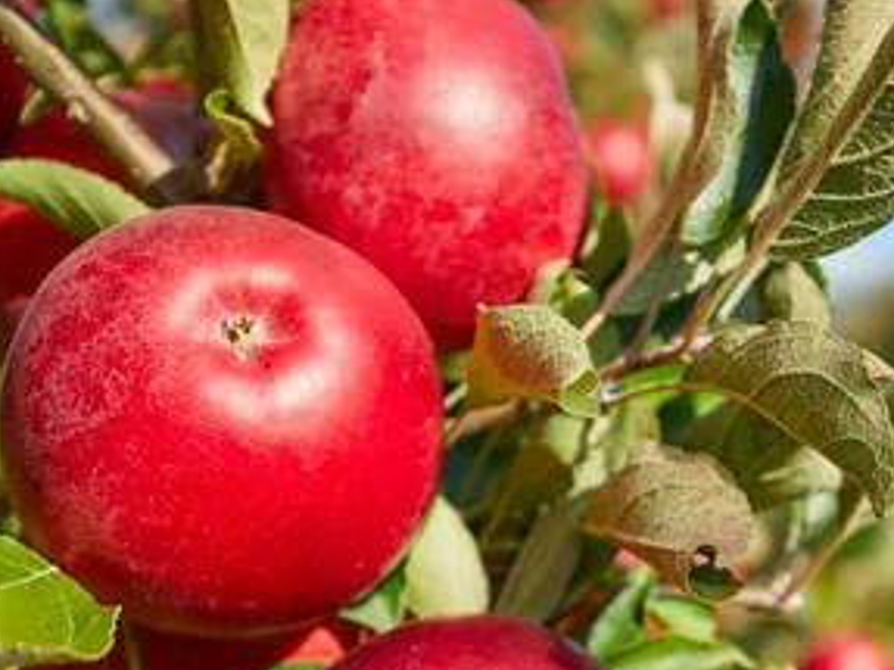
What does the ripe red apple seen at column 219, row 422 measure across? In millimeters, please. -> Approximately 76 millimetres.
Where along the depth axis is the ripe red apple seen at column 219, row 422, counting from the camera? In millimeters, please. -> Approximately 460 millimetres.
